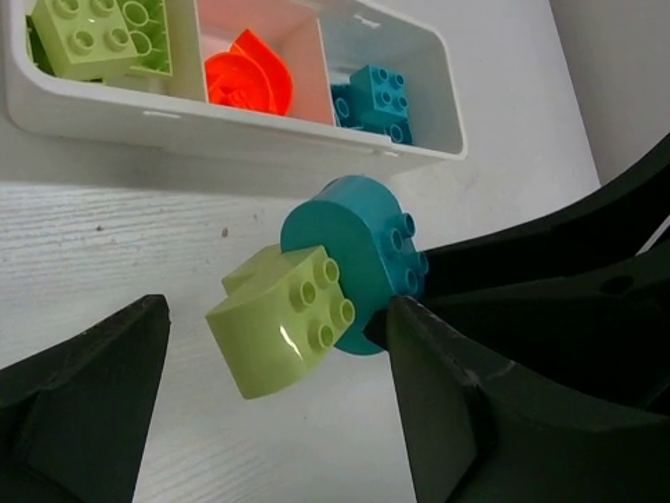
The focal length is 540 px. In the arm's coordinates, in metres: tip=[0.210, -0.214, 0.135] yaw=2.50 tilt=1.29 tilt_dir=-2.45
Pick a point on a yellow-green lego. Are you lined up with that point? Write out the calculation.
Yellow-green lego: at (285, 311)
Going straight down, the gripper lands at: (240, 317)
Gap right in the image ≈ 0.013 m
Gap up in the image ≈ 0.003 m
Image right, in the arm's axes = (cos(yaw), sin(yaw)) = (cos(2.50), sin(2.50)) = (-0.801, 0.598)
Image up, in the arm's axes = (-sin(yaw), cos(yaw)) = (-0.598, -0.801)
Move = gap right × image right + gap up × image up = 0.013 × (-0.801, 0.598) + 0.003 × (-0.598, -0.801) = (-0.012, 0.005) m
Target = tip + move = (0.210, -0.214) + (-0.012, 0.005) = (0.198, -0.209) m
Distance to move = √((-0.012)² + 0.005²) = 0.013 m
Lined up (within 0.02 m)? 0.013 < 0.02, so yes
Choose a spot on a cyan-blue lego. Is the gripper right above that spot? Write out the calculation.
Cyan-blue lego: at (355, 219)
Going straight down, the gripper lands at: (240, 317)
Gap right in the image ≈ 0.034 m
Gap up in the image ≈ 0.035 m
Image right, in the arm's axes = (cos(yaw), sin(yaw)) = (cos(2.50), sin(2.50)) = (-0.801, 0.598)
Image up, in the arm's axes = (-sin(yaw), cos(yaw)) = (-0.598, -0.801)
Move = gap right × image right + gap up × image up = 0.034 × (-0.801, 0.598) + 0.035 × (-0.598, -0.801) = (-0.048, -0.008) m
Target = tip + move = (0.210, -0.214) + (-0.048, -0.008) = (0.162, -0.222) m
Distance to move = √((-0.048)² + (-0.008)²) = 0.049 m
Lined up (within 0.02 m)? 0.049 ≥ 0.02, so no
